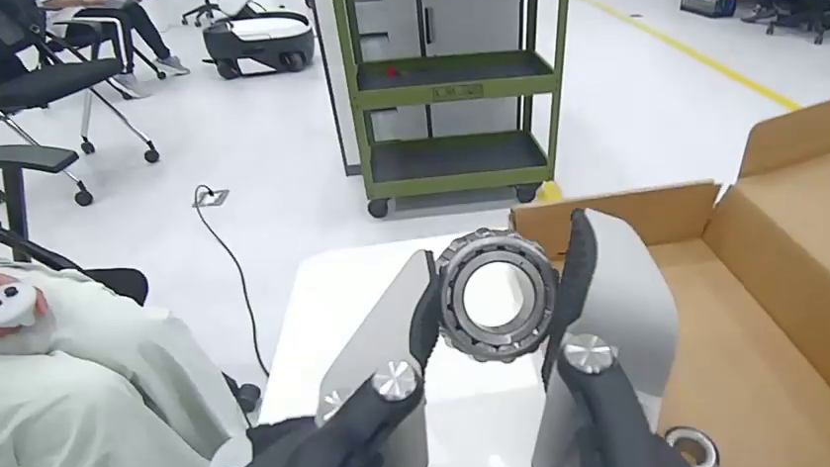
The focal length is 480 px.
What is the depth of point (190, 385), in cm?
63.9
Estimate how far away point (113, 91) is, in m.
2.87
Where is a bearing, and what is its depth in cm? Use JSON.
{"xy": [491, 341], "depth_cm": 12.2}
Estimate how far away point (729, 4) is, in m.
3.45
